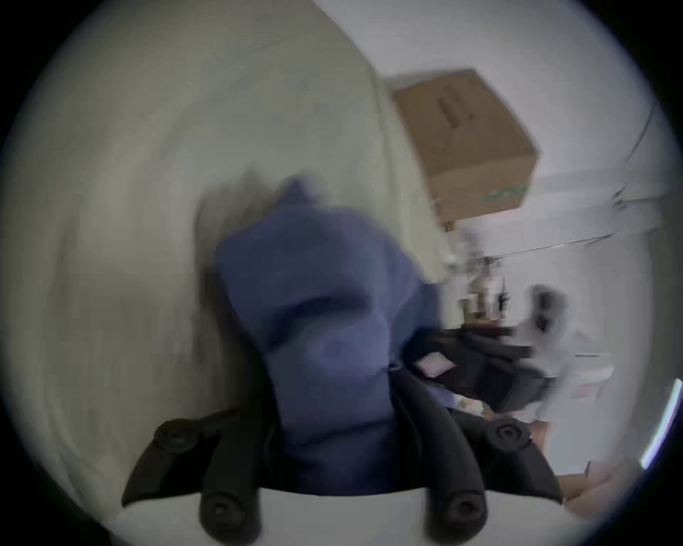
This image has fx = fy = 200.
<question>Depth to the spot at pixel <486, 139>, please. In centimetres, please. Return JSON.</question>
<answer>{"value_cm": 51.5}</answer>
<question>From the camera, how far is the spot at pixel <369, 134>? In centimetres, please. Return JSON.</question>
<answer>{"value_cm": 21.3}</answer>
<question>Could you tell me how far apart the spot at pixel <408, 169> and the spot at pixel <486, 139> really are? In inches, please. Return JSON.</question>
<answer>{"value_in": 20.0}</answer>
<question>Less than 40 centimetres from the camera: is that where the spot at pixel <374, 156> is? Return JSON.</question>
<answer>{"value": true}</answer>
